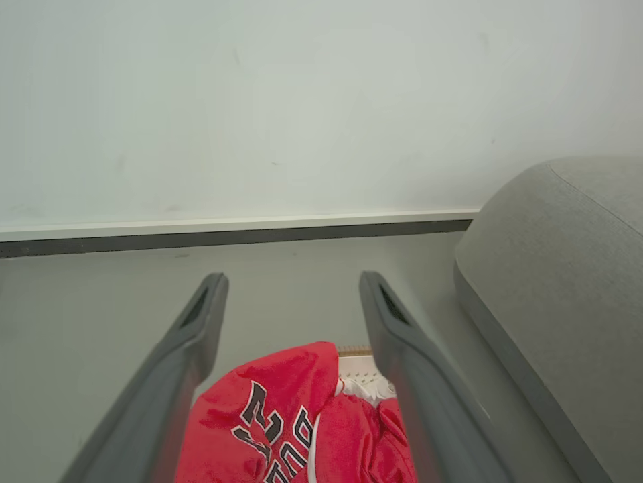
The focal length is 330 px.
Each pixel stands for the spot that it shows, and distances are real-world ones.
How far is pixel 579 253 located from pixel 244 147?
52.8cm

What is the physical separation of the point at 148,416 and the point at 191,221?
644 millimetres

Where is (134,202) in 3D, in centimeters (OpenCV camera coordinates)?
(-35.7, -7.5, 59.3)

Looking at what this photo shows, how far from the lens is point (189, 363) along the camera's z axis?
75 millimetres

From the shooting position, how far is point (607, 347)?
40.3 cm

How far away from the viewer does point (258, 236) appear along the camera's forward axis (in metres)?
0.73

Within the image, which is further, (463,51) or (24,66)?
(463,51)

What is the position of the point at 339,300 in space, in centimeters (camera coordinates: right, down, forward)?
(3.7, 12.0, 66.4)

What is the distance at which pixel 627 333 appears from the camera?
386mm

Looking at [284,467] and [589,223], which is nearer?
[284,467]

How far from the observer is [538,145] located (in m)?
0.81

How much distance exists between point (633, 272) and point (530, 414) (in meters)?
0.29

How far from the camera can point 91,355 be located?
474 mm

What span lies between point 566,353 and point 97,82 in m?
0.76

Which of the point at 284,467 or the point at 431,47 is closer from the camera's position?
the point at 284,467

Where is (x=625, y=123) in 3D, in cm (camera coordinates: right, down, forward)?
(73.1, -28.5, 83.6)

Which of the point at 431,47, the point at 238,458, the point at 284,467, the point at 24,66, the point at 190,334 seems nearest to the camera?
the point at 190,334

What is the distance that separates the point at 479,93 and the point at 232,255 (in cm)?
59.2

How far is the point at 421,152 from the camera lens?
720 millimetres

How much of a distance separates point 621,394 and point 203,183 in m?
0.68

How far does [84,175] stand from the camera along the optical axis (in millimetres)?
532

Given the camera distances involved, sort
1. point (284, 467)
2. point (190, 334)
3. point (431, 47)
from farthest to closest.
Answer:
point (431, 47)
point (284, 467)
point (190, 334)

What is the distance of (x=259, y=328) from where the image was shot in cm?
57.7
